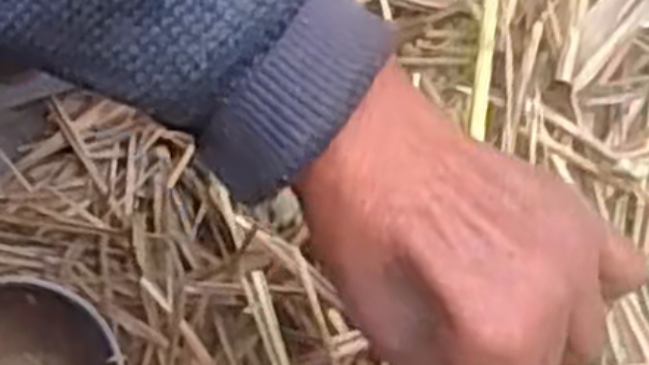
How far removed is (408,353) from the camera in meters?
0.377

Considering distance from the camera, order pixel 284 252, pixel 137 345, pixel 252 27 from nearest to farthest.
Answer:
pixel 252 27 → pixel 284 252 → pixel 137 345

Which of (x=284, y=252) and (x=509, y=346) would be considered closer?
(x=509, y=346)

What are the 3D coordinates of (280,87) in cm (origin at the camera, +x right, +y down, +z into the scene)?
(-1.4, -3.0, 34.4)

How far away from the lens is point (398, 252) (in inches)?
13.86

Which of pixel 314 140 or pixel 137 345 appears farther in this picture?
pixel 137 345

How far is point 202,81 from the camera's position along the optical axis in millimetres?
344

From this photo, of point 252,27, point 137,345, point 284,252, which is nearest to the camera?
point 252,27

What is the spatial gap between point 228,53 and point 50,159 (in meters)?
0.550

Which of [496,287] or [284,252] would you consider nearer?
[496,287]

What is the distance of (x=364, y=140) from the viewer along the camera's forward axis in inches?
13.84

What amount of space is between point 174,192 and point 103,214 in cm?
6.0

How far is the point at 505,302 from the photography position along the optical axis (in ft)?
1.128

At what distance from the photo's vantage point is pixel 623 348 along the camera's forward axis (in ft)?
2.115

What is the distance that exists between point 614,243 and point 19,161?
22.75 inches

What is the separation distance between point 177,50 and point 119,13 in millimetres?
22

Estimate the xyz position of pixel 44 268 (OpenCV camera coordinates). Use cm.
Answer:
(-22.0, 6.8, 84.5)

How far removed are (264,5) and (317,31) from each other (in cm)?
2.0

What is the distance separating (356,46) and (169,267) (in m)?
0.498

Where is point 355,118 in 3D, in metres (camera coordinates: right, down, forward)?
(0.010, -0.020, 0.350)

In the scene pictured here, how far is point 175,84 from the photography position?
349mm

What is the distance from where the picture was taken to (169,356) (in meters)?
0.804

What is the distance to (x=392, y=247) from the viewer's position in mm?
353
